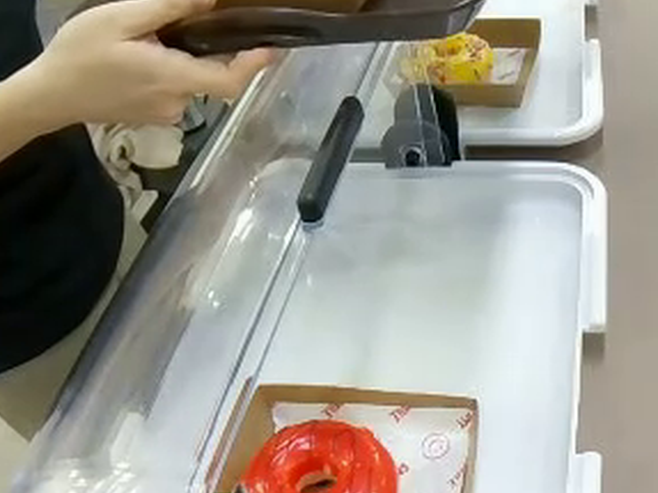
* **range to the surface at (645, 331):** 53.4 cm
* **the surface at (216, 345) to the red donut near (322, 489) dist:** 14.0 cm
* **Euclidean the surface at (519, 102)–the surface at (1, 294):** 51.3 cm
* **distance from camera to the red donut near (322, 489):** 45.4 cm
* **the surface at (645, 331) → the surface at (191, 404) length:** 33.3 cm
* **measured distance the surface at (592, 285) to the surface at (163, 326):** 29.9 cm
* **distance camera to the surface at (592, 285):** 53.9 cm
